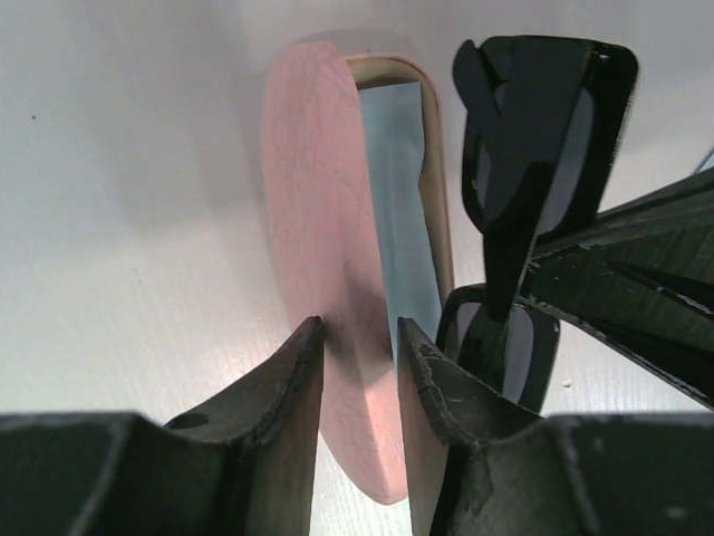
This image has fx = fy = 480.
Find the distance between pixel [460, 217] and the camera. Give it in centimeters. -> 22.5 centimeters
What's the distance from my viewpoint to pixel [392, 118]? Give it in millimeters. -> 203 millimeters
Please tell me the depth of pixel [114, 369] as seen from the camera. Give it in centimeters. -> 21.1 centimeters
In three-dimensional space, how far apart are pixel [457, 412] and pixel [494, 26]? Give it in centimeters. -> 18.7 centimeters
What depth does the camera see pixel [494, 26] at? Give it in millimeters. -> 206 millimeters
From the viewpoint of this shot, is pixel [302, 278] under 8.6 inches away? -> yes
